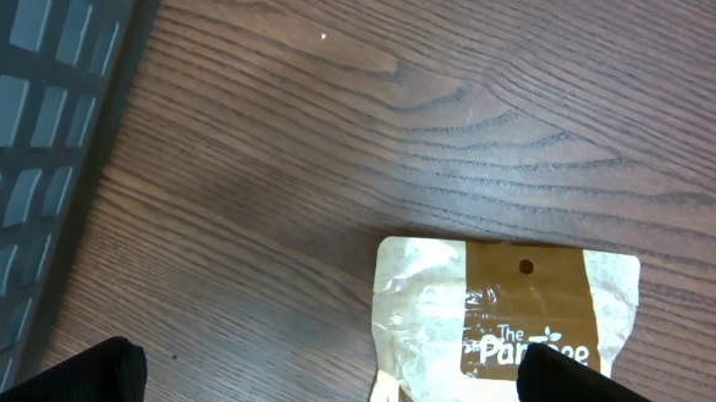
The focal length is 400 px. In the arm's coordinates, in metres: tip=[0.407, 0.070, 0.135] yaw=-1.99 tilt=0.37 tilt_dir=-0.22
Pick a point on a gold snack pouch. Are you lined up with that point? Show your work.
Gold snack pouch: pixel (508, 324)
Spot straight below the gripper: (342, 255)
Offset right in the picture: about 0.082 m
Offset up in the picture: about -0.024 m
Picture right, in the arm's axes = (cos(yaw), sin(yaw)) = (cos(-1.99), sin(-1.99)) = (-0.407, -0.913)
Picture up, in the arm's axes = (-sin(yaw), cos(yaw)) = (0.913, -0.407)
Move = offset right * picture right + offset up * picture up = 0.082 * (-0.407, -0.913) + (-0.024) * (0.913, -0.407) = (-0.055, -0.065) m
New position = tip + move = (0.407, 0.070) + (-0.055, -0.065) = (0.352, 0.005) m
Distance to move = sqrt((-0.055)^2 + (-0.065)^2) = 0.085 m
Lined up (within 0.02 m)? 0.085 >= 0.02, so no
